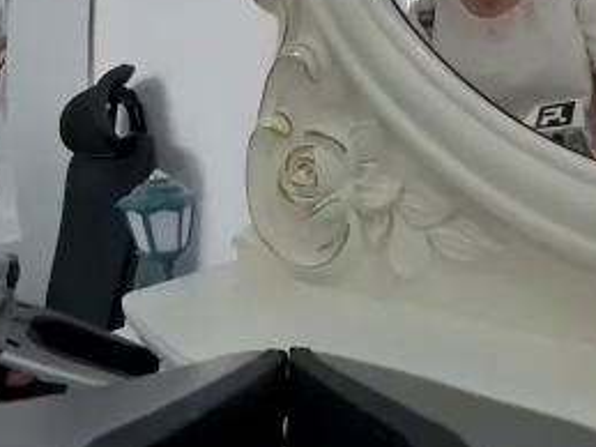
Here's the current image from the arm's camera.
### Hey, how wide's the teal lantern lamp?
7.5 centimetres

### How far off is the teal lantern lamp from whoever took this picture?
31.8 centimetres

